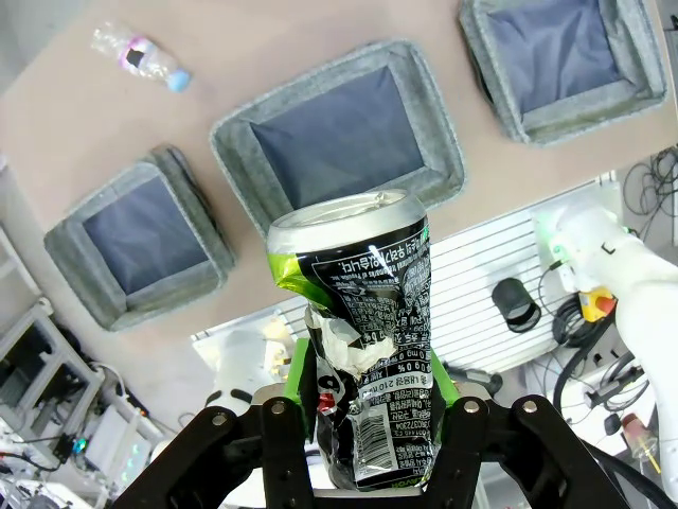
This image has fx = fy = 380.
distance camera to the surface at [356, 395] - 12.4 centimetres
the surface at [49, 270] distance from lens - 165.6 centimetres
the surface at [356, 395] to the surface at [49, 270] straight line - 221.3 centimetres
